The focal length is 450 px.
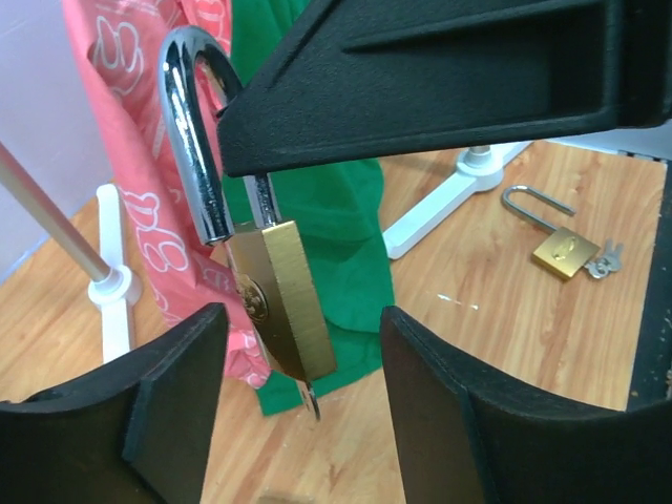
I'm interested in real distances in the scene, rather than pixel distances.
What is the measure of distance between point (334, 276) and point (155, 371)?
37.4 cm

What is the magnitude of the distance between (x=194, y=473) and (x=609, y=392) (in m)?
0.43

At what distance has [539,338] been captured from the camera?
461 millimetres

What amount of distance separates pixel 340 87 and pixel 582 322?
45.6 centimetres

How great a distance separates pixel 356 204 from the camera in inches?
11.76

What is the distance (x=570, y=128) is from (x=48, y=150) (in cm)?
65.7

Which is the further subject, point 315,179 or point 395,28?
point 315,179

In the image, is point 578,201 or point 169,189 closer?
point 169,189

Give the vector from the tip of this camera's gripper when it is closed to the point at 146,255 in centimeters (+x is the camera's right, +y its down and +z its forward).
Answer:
(-11.8, -1.8, 15.5)

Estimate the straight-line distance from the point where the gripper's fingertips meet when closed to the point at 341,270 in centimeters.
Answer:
32.8

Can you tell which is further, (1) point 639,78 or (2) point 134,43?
(2) point 134,43

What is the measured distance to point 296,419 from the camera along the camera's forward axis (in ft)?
1.41

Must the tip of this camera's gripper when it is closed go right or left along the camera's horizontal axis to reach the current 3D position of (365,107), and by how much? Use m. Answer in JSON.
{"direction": "right", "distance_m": 0.019}

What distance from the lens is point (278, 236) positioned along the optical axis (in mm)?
103

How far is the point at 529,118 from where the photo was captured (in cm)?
9.7

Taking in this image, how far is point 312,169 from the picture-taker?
278 millimetres

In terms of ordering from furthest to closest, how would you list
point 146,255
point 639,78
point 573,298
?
point 573,298 > point 146,255 > point 639,78

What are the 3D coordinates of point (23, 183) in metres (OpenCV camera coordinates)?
(-0.281, -0.062, 0.384)

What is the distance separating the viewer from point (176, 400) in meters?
0.10

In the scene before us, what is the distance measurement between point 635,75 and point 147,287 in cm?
54.3

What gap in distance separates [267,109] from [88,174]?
2.132 ft

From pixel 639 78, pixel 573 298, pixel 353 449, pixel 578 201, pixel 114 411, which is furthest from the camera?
pixel 578 201

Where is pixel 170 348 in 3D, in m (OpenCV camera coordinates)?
(-0.038, 0.022, 0.101)

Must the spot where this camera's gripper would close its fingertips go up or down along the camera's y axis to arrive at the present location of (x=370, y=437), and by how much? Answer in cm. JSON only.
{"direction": "down", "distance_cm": 14.9}

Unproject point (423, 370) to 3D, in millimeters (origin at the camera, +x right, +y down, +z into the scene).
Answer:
(18, 25, 96)

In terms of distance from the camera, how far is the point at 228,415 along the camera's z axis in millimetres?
436

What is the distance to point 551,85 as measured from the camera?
0.10m
